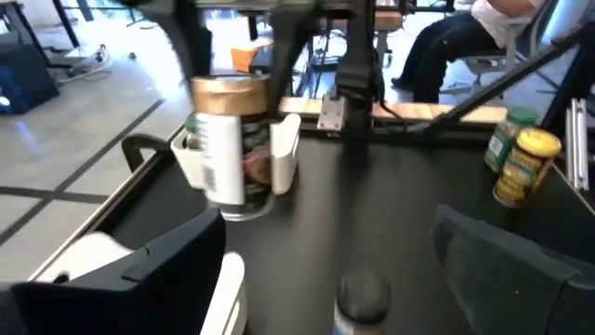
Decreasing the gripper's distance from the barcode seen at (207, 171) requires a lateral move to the left.
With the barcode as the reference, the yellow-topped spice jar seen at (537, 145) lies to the right in the picture.
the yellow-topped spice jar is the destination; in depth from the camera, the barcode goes farther
